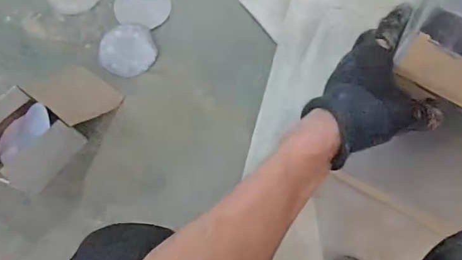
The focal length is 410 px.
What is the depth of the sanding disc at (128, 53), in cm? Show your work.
Opposite edges: (98, 51), (158, 51)
True size ≈ 12.1 cm
Apparent size = 158 - 98 = 60 px
Depth = focal length * true size / apparent size = 410 * 12.1 / 60 = 82.7 cm
